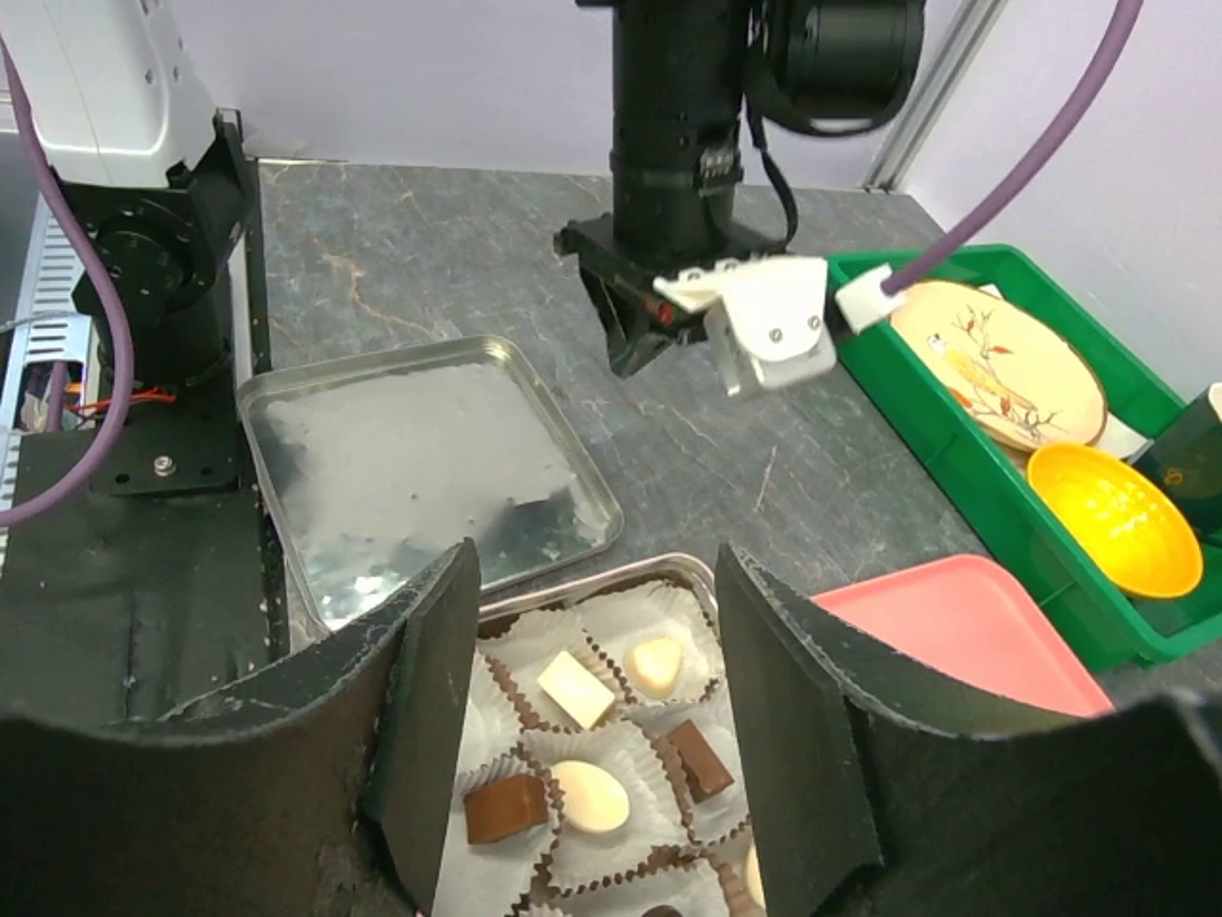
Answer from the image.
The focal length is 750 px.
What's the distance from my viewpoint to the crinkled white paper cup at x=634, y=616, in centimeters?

Around 40.1 centimeters

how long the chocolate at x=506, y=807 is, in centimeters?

Around 3.7 centimeters

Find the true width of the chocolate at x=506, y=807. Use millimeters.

Around 22 millimeters

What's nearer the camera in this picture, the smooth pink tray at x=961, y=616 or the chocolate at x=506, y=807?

The chocolate

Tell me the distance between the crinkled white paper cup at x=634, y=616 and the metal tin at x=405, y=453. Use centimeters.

Around 17.3 centimeters

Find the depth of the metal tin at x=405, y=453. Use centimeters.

Around 45.6 centimeters

